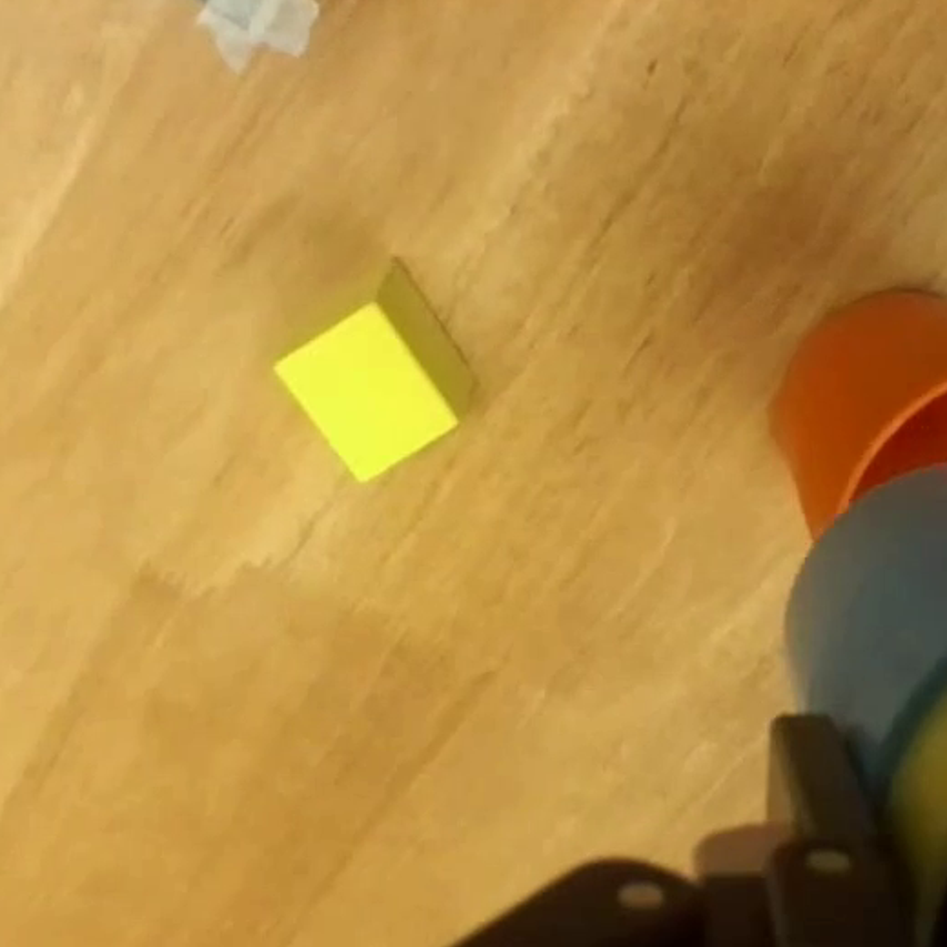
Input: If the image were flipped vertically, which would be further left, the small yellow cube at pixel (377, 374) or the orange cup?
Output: the small yellow cube
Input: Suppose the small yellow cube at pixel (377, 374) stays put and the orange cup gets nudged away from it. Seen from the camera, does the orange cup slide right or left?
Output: right
